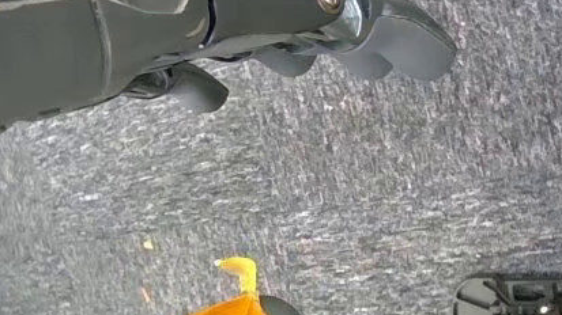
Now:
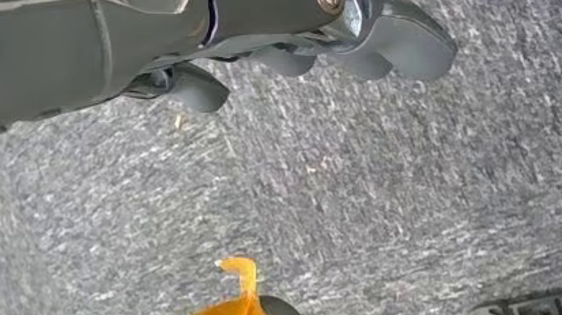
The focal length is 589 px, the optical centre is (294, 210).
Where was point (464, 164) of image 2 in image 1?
[489, 132]
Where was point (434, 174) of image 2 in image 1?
[456, 136]
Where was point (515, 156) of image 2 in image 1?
[544, 133]
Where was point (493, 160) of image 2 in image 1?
[520, 133]
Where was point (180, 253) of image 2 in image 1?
[175, 167]
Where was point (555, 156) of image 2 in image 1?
out of view
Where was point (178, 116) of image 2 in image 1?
hidden
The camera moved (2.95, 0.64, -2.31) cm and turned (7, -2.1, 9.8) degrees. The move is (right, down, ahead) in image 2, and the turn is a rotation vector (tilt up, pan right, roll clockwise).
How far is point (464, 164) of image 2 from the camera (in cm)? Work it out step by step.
Same point in image 1: (489, 132)
Lens distortion: small
Corrected for the turn = (489, 132) rotated by (-7, 2.1, -9.8) degrees = (501, 170)
Parallax in x = 501 − 464 = 37 px
Pixels from centre = 501 − 294 = 207 px
Depth = (focal length × move right − pixels from centre × move ahead) ÷ parallax = (589 × 2.95 − 207 × (-2.31)) ÷ 37 = (1737.55 − (-478.17)) ÷ 37 = 2215.72 ÷ 37 = 59.9 cm
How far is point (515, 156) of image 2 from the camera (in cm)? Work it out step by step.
Same point in image 1: (544, 133)
Lens distortion: small
Corrected for the turn = (544, 133) rotated by (-7, 2.1, -9.8) degrees = (556, 161)
Parallax in x = 556 − 515 = 41 px
Pixels from centre = 556 − 294 = 262 px
Depth = (focal length × move right − pixels from centre × move ahead) ÷ parallax = (589 × 2.95 − 262 × (-2.31)) ÷ 41 = (1737.55 − (-605.22)) ÷ 41 = 2342.77 ÷ 41 = 57.1 cm
